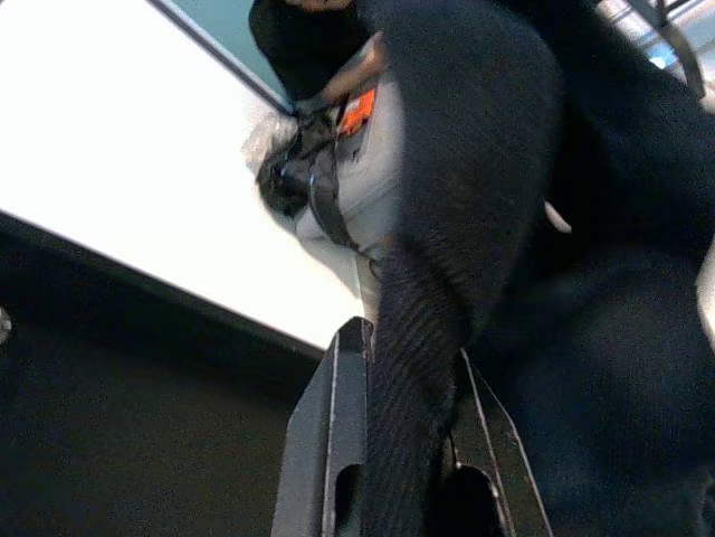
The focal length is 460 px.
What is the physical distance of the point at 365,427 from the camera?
0.064 metres

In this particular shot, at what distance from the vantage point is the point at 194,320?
77.0 centimetres

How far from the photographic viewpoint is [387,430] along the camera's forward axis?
2.53 inches

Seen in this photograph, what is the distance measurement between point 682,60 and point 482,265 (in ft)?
3.672

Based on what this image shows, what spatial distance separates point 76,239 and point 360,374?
2.428ft

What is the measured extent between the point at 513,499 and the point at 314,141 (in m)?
1.013

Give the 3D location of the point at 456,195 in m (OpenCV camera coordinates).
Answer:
(0.014, -0.011, 0.069)

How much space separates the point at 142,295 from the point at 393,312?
0.733 metres

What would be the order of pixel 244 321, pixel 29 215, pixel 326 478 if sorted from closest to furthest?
pixel 326 478 → pixel 29 215 → pixel 244 321

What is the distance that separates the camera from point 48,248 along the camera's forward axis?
0.620m

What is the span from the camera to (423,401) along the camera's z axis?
0.067 m

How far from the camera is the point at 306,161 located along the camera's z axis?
1.013m

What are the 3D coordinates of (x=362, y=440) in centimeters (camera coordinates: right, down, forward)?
(0.0, 2.4, 6.3)

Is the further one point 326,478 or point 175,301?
point 175,301

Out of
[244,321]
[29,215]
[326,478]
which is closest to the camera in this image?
[326,478]

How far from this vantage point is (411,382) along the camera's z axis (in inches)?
2.63

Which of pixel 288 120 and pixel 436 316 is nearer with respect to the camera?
pixel 436 316

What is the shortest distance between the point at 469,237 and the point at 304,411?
3.8 cm

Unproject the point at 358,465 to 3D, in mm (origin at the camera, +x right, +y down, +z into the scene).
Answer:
(-1, 27, 62)

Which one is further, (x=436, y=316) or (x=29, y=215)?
(x=29, y=215)

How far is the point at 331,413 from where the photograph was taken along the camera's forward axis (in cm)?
6.7

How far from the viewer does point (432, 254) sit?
0.068m
